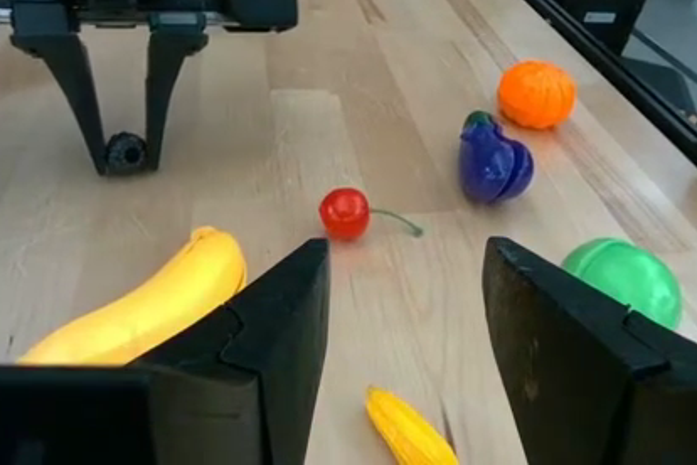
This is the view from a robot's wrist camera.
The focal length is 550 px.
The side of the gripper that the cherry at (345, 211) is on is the left.
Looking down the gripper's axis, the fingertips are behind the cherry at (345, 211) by 14.4 centimetres.
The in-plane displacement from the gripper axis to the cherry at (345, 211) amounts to 1.6 centimetres to the left and 5.5 centimetres down.
